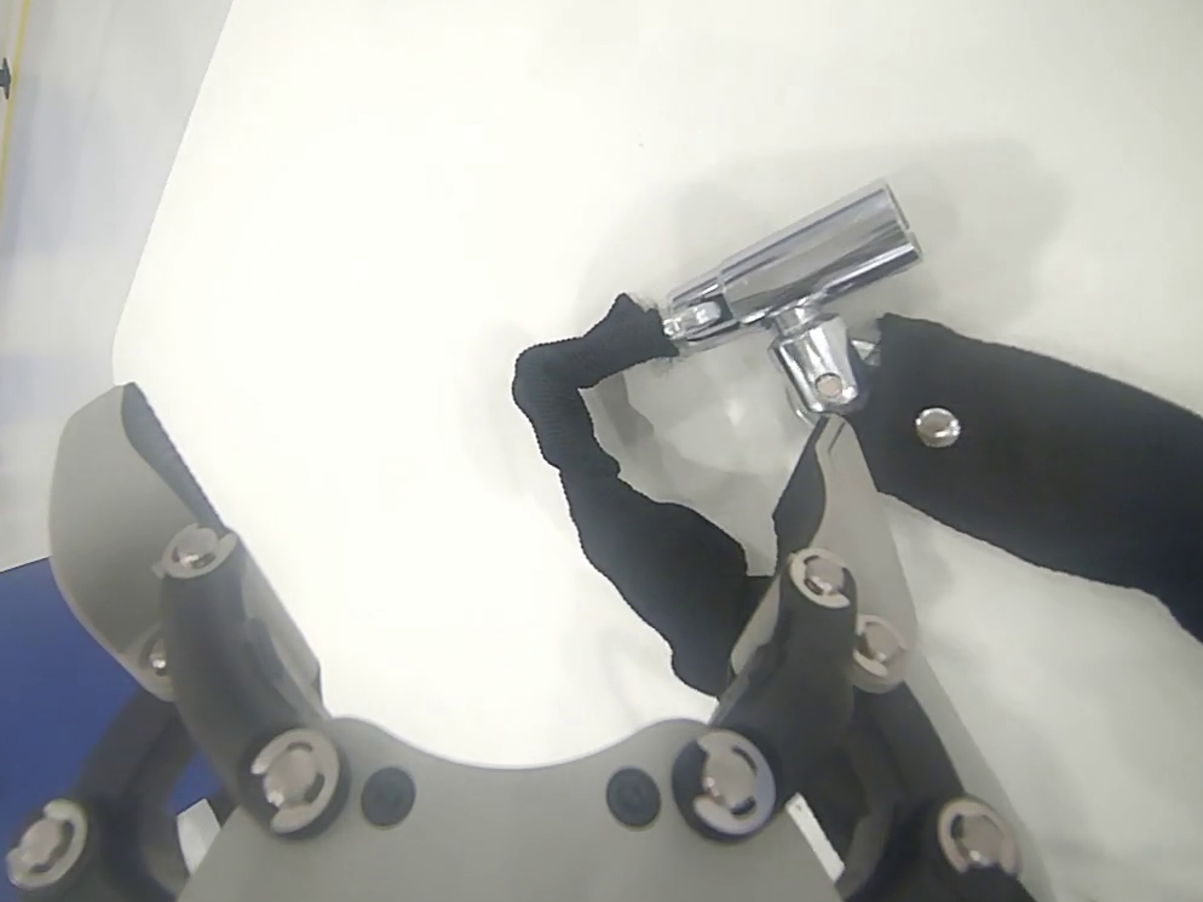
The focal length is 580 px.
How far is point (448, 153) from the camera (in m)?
0.19
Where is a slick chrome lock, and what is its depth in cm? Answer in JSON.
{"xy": [781, 287], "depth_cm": 12.1}
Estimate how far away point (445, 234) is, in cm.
19.7
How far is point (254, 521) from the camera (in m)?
0.33
